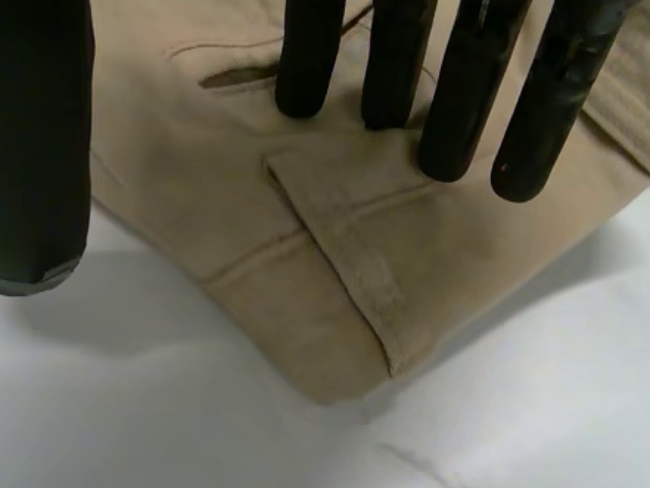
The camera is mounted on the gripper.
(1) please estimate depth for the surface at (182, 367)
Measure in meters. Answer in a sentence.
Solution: Looking through the camera, the surface at (182, 367) is about 0.121 m away.
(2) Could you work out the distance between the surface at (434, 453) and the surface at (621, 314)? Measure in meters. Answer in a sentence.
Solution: Measured point to point, the surface at (434, 453) and the surface at (621, 314) are 0.141 m apart.
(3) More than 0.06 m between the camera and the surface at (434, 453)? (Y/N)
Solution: Y
